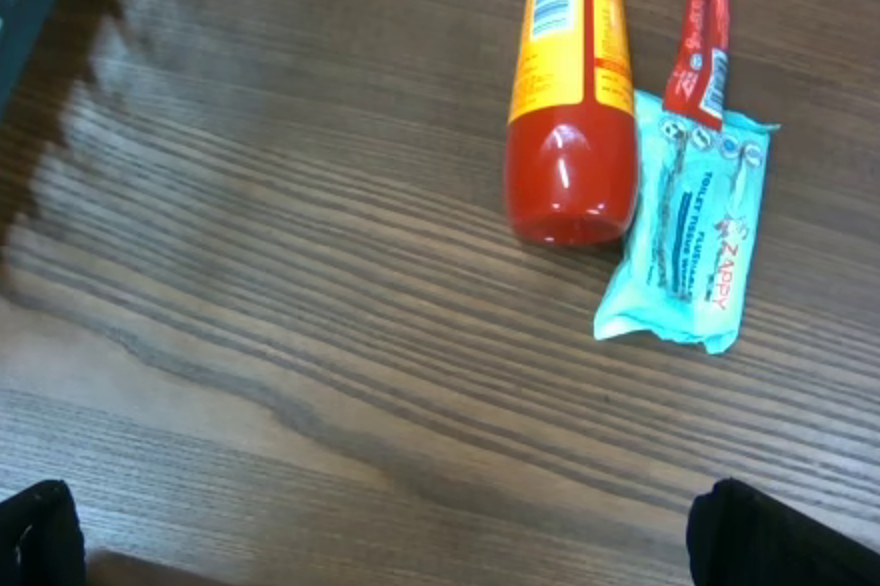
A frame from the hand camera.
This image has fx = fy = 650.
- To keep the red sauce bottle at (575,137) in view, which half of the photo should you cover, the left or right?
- left
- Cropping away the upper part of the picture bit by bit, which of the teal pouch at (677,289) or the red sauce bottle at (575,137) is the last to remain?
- the teal pouch
